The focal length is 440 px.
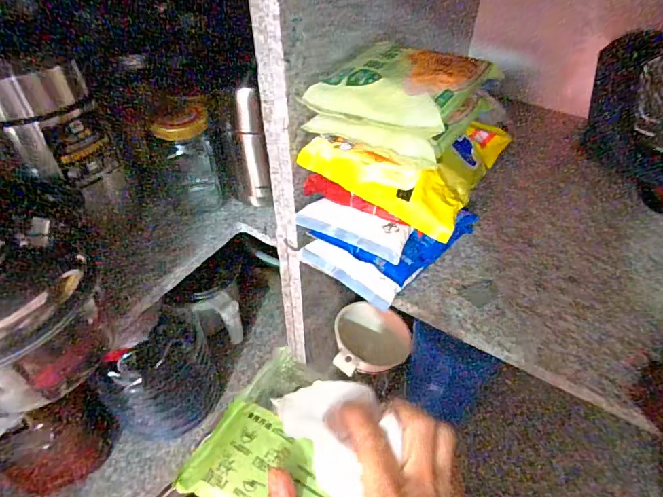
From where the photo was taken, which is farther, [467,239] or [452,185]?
[467,239]

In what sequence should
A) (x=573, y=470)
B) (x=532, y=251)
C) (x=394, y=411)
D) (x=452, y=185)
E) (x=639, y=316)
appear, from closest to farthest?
(x=394, y=411)
(x=452, y=185)
(x=639, y=316)
(x=532, y=251)
(x=573, y=470)

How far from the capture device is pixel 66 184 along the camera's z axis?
43.8 cm

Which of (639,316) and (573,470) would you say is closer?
(639,316)

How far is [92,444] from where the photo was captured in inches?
26.90

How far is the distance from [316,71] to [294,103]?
3.8 centimetres

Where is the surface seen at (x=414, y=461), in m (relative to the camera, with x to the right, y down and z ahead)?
(0.052, 0.135, 0.277)

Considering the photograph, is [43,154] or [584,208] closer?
[43,154]

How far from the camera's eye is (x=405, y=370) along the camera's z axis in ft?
2.35

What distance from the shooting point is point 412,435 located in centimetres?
28.5

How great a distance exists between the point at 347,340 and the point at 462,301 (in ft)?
1.12

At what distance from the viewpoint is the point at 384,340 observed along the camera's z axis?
0.74 metres

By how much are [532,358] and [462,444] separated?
37.5 cm

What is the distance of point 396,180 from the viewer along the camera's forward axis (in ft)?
1.30

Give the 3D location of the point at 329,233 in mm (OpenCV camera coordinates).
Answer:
(-2, -16, 453)

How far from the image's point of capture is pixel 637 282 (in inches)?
19.14

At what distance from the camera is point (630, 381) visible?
397 millimetres

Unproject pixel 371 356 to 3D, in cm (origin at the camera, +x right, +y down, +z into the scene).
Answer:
(6.8, 18.6, 74.9)

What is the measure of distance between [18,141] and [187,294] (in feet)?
1.10

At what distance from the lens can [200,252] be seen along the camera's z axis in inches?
19.41

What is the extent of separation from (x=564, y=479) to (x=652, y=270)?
37.2cm

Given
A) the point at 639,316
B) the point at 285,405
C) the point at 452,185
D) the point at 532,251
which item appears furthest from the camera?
the point at 532,251
